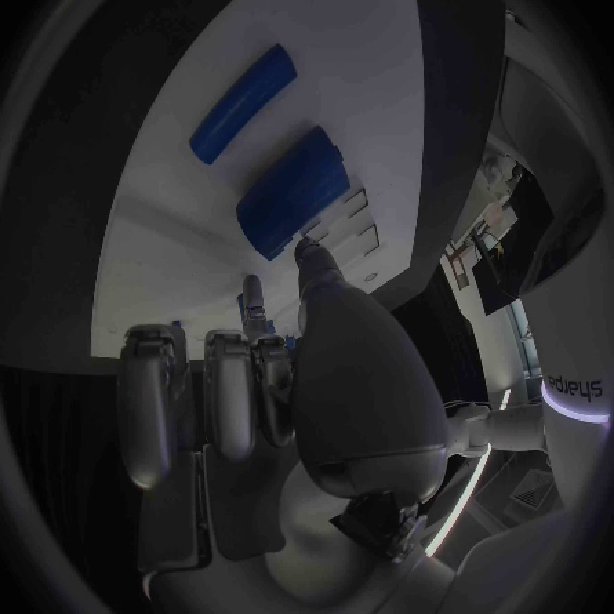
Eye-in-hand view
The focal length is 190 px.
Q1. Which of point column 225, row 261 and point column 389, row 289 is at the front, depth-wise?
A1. point column 225, row 261

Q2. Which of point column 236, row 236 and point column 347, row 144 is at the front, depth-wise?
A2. point column 347, row 144

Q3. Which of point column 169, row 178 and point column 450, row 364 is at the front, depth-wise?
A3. point column 169, row 178

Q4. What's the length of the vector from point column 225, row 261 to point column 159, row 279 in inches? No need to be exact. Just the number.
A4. 2

